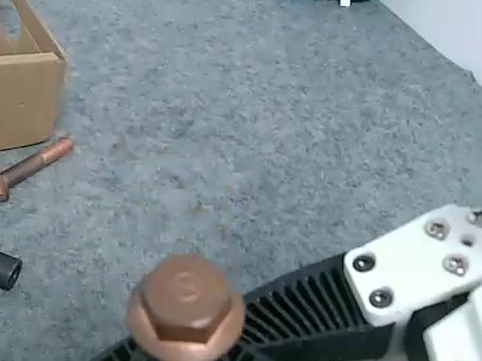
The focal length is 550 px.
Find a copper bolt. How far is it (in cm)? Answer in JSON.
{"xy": [186, 312], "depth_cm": 9.4}
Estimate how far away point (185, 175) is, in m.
0.325
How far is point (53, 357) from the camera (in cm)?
24.6
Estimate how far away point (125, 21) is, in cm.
35.6
